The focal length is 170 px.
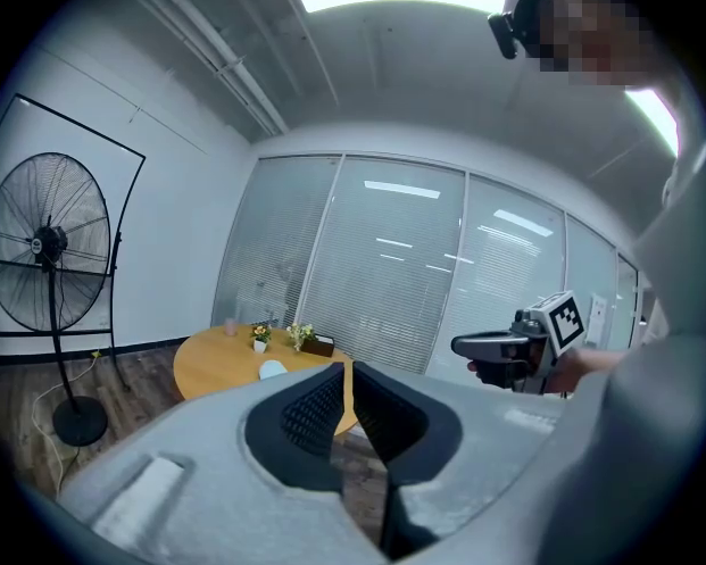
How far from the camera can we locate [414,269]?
50.58 inches

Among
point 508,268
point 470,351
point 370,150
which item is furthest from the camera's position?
point 370,150

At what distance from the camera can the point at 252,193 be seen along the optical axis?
172.5cm

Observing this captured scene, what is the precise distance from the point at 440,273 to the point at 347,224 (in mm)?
864

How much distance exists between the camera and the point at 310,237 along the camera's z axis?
149.2 cm

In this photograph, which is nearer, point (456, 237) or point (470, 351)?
point (470, 351)

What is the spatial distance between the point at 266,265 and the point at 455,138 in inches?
91.31

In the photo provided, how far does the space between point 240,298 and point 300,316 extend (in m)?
0.777

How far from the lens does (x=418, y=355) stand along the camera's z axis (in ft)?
4.004

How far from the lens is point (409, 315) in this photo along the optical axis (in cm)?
126.4

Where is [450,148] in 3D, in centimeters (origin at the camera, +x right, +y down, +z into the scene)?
(95.4, -131.3, 128.3)

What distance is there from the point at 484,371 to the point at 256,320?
181.0cm

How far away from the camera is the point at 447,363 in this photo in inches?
45.57

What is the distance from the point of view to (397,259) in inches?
51.90

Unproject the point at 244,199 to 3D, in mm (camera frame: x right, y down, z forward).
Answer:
(-1299, -996, 1748)

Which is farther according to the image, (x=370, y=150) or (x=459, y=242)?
(x=370, y=150)

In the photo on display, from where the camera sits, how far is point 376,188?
1.404m

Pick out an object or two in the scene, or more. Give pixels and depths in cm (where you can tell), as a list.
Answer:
- table (214, 358): 65.8 cm
- pouch (274, 371)
